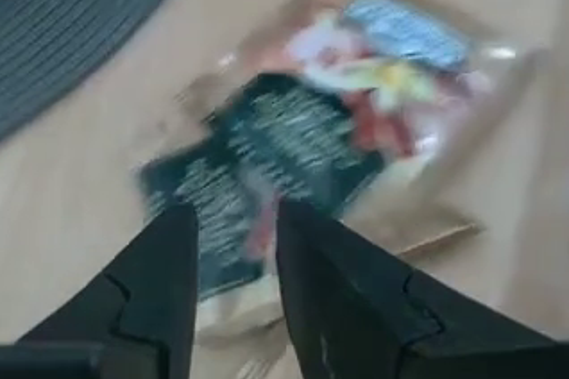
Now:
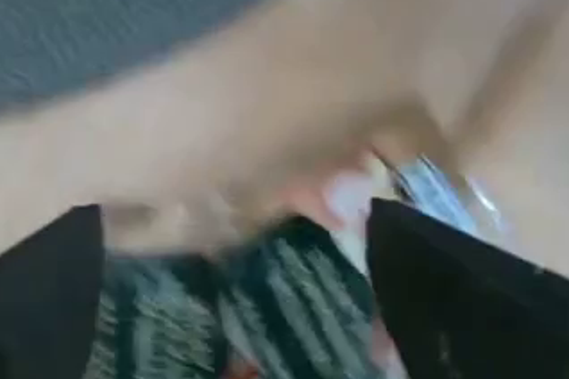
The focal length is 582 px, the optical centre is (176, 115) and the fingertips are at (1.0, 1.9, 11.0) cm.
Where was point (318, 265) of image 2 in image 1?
[289, 101]
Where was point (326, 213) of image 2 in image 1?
[290, 62]
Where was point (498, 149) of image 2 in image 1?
out of view
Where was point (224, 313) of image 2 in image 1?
[237, 168]
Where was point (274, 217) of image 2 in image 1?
[248, 83]
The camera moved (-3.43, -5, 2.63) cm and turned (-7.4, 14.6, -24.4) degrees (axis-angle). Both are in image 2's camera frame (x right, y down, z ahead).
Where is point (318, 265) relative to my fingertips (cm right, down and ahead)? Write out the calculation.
In image 1: (289, 101)
Lens distortion: small
With the camera's turn undone = (289, 101) rotated by (7.4, -14.6, 24.4) degrees = (155, 45)
Disparity in y = 45 - 265 = -220 px
Pixels from centre = 45 - 115 = -70 px
Depth = (focal length × move down - pixels from centre × move ahead) / disparity = (582 × (-5) - (-70) × 2.63) / (-220) = (-2910 - (-184.1)) / (-220) = -2725.9 / (-220) = 12.4 cm
Right of the camera = (x - centre x) × depth / focal length = (318 - 176) × 12.4 / 582 = 3.0 cm
Down from the camera = (y - centre y) × depth / focal length = (265 - 115) × 12.4 / 582 = 3.2 cm
From the fingertips = (right, down, depth) - fingertips = (3.0, 3.2, 12.4) - (1.0, 1.9, 11.0) = (2.0, 1.3, 1.4) cm
Would closing now pinch that exact spot? maybe
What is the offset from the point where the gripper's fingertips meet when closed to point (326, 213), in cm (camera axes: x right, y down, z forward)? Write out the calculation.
In image 1: (290, 62)
Lens distortion: small
With the camera's turn undone = (290, 62) rotated by (7.4, -14.6, 24.4) degrees = (173, 10)
Disparity in y = 10 - 213 = -203 px
Pixels from centre = 10 - 115 = -105 px
Depth = (focal length × move down - pixels from centre × move ahead) / disparity = (582 × (-5) - (-105) × 2.63) / (-203) = (-2910 - (-276.15)) / (-203) = -2633.85 / (-203) = 13.0 cm
Right of the camera = (x - centre x) × depth / focal length = (326 - 176) × 13.0 / 582 = 3.4 cm
Down from the camera = (y - centre y) × depth / focal length = (213 - 115) × 13.0 / 582 = 2.2 cm
From the fingertips = (right, down, depth) - fingertips = (3.4, 2.2, 13.0) - (1.0, 1.9, 11.0) = (2.4, 0.3, 2.0) cm
Would closing now pinch that exact spot? no
